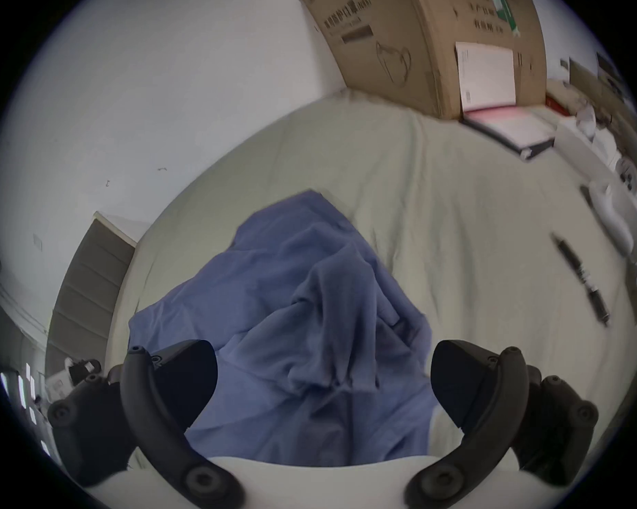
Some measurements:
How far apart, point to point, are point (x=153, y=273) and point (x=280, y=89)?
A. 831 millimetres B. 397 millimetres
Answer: A
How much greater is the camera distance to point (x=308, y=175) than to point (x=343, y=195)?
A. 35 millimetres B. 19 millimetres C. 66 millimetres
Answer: C
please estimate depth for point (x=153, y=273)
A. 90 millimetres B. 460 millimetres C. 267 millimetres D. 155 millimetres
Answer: B
